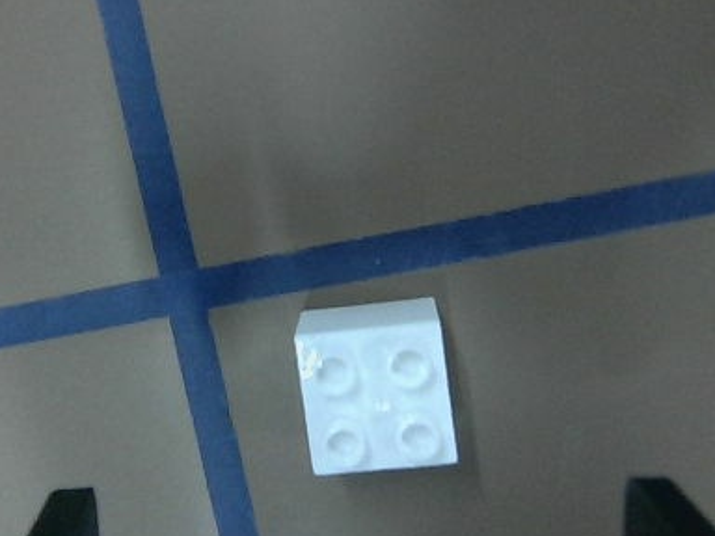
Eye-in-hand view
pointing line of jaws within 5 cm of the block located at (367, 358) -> Yes.
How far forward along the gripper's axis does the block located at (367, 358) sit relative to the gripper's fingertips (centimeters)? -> 2.1 cm.
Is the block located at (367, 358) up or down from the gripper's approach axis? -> Up.
